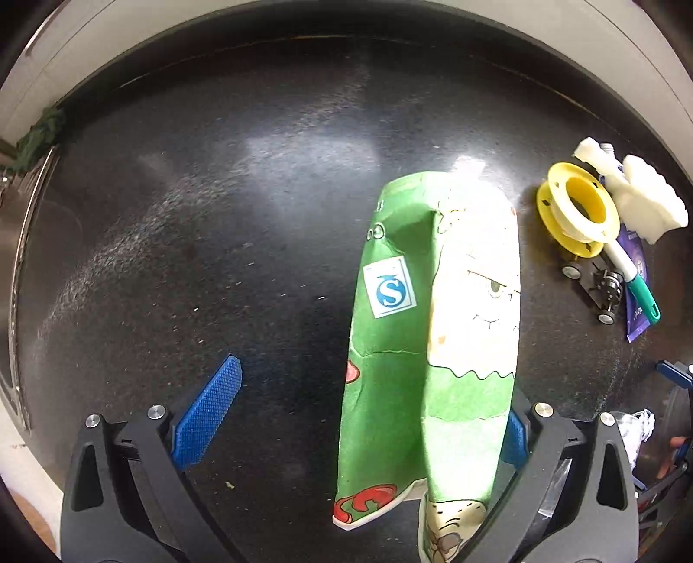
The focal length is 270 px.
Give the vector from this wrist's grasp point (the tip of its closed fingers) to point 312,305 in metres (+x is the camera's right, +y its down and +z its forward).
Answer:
(-0.012, -0.026, -0.035)

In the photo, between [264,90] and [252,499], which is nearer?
[252,499]

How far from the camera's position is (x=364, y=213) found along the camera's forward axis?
100 mm

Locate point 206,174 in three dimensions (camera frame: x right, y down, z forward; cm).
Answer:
(-6.6, -5.1, 10.5)

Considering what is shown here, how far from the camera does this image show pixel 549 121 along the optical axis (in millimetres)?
109

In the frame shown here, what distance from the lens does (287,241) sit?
0.10m

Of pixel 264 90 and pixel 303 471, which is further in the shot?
pixel 264 90

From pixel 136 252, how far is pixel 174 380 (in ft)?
0.21

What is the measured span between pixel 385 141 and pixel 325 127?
2.9 cm

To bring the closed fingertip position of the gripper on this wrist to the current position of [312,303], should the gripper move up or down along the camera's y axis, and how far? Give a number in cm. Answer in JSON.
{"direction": "up", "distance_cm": 2.7}

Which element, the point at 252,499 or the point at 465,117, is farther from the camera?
the point at 465,117

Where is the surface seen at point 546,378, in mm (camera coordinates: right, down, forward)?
(89, 43, 89)

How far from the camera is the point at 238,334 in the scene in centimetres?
9.5

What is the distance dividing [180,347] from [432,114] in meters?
0.16

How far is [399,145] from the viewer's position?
10.5 cm

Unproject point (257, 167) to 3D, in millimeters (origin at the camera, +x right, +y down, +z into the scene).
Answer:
(-39, -50, 105)

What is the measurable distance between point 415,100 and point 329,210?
7.7cm

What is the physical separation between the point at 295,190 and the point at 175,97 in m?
0.13

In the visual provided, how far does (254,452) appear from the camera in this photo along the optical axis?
8.7 cm

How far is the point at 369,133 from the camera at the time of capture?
0.347ft

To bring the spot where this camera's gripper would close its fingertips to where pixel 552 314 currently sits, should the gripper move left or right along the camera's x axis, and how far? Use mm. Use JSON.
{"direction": "right", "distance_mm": 92}

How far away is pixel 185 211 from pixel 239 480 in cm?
12.3

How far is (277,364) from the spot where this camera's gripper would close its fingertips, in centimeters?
4.6

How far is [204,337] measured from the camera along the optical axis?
9.4 centimetres

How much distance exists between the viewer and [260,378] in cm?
9.2
